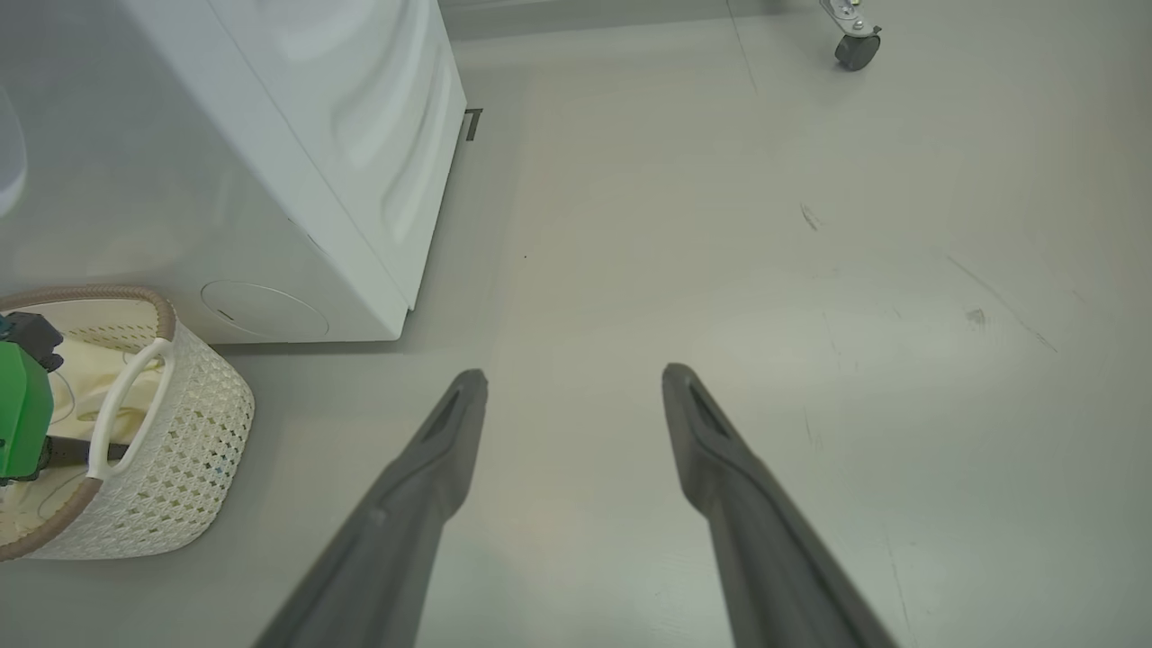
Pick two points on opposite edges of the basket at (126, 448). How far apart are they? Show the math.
True span: about 22.8 cm
Edges: (126, 286), (126, 556)
Span in pixels = 556 - 286 = 270 px
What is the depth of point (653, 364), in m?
0.456
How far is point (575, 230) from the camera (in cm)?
56.1
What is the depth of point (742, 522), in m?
0.071
